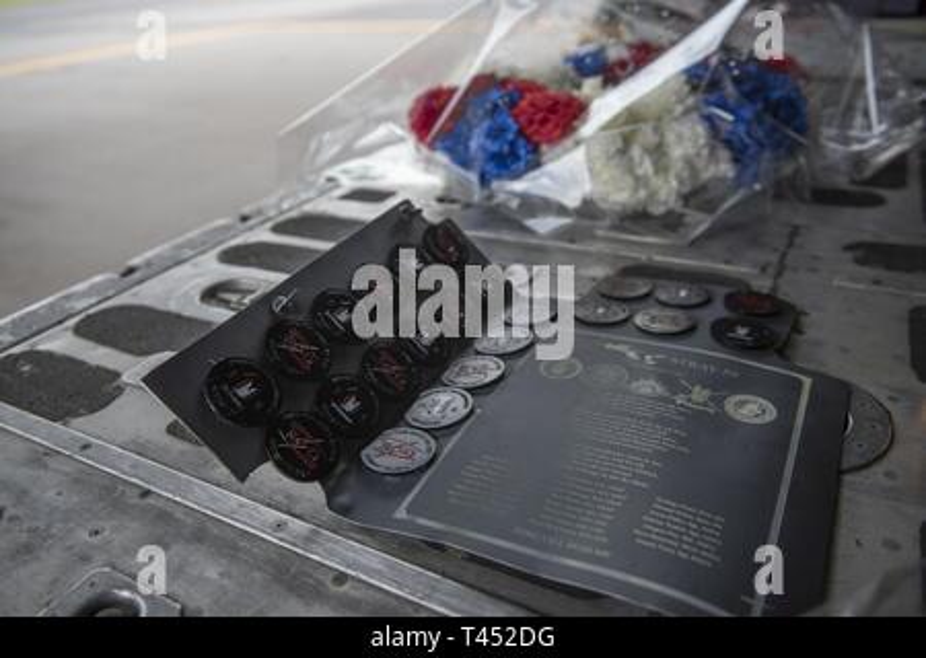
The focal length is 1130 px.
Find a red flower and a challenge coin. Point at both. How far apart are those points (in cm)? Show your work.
Red flower: pixel (548, 116), depth ≈ 97.8 cm
Challenge coin: pixel (400, 451), depth ≈ 67.1 cm
Offset across the image ≈ 28.1 cm
Depth offset = 97.8 - 67.1 = 30.7 cm
Straight-line distance = √(offset across the image² + depth offset²) = √(28.1² + 30.7²) = 41.6 cm
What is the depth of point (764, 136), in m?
0.965
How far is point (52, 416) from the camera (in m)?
0.739
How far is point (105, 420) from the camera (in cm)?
73.4
